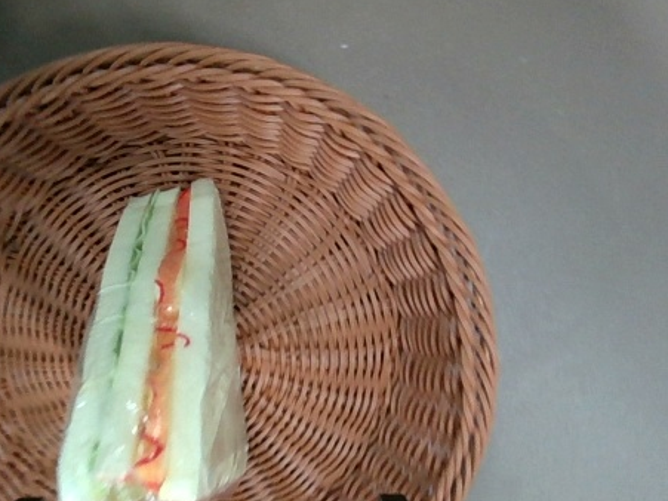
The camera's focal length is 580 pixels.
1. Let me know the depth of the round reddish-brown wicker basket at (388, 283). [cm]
Approximately 30.0cm
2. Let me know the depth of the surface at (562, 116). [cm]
Approximately 30.6cm
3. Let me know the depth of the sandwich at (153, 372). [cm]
Approximately 21.0cm
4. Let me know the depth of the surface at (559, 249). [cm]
Approximately 31.4cm
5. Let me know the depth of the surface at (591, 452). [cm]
Approximately 32.8cm
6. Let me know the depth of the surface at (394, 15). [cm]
Approximately 29.6cm
